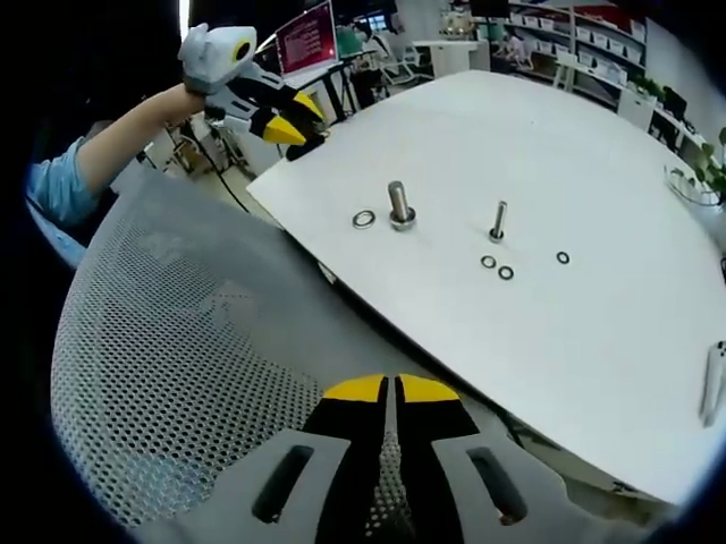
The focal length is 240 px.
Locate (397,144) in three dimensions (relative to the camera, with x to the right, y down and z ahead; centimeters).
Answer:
(3.7, -26.8, 46.0)

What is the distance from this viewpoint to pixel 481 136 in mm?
420

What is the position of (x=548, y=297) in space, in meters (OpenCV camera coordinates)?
(0.188, 0.030, 0.219)

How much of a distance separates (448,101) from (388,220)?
0.54 meters

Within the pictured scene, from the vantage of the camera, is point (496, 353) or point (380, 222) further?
point (380, 222)

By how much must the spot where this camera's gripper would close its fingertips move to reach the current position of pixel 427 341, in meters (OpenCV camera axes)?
(0.036, 0.016, 0.103)

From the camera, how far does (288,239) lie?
37.5 cm

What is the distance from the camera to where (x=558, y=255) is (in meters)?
0.24

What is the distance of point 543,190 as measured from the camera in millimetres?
303

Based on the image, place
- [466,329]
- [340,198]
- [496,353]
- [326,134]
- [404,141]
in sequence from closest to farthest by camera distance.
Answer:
[496,353] < [466,329] < [340,198] < [404,141] < [326,134]

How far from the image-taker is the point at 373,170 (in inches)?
16.50

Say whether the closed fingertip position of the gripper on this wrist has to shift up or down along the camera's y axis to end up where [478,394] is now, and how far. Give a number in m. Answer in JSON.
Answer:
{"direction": "down", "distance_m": 0.064}

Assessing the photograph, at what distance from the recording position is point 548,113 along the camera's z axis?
1.508 ft

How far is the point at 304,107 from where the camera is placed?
22.8 cm

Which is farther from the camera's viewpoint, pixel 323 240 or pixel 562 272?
pixel 323 240

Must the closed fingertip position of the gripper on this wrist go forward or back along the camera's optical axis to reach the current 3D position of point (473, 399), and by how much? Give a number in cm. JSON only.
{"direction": "forward", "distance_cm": 6.7}

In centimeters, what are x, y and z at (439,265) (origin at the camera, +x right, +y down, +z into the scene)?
(7.0, -0.5, 27.6)

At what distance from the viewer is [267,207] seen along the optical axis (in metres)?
0.45

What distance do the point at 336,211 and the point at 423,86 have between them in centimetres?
73.6

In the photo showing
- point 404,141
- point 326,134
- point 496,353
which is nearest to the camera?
point 496,353

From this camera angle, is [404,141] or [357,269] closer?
[357,269]

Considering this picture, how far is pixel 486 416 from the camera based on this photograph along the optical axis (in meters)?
0.17

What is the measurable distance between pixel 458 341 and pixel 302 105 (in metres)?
0.32

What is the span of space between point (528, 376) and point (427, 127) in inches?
20.97

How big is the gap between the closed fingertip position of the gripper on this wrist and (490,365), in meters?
0.12

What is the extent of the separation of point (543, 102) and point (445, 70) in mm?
3235

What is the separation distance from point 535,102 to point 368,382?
0.90 metres
